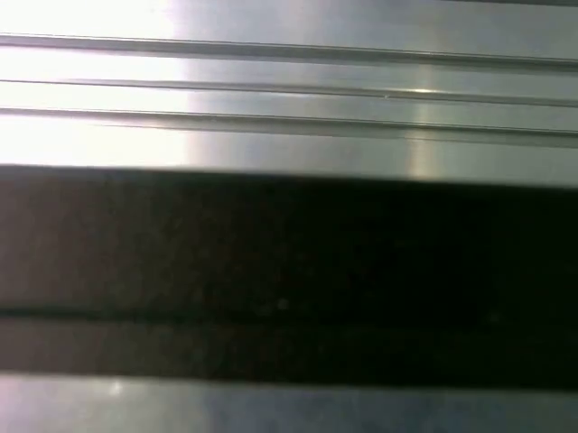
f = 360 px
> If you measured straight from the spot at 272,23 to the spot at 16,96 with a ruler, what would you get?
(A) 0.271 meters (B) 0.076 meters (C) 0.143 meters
(C)
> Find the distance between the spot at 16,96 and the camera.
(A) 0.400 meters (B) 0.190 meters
(B)
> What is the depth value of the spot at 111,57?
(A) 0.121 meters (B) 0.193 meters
(B)
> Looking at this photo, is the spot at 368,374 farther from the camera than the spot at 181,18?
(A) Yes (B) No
(B)
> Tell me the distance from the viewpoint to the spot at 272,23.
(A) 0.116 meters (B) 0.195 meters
(B)
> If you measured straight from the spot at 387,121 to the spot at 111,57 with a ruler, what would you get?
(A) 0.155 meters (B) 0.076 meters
(A)
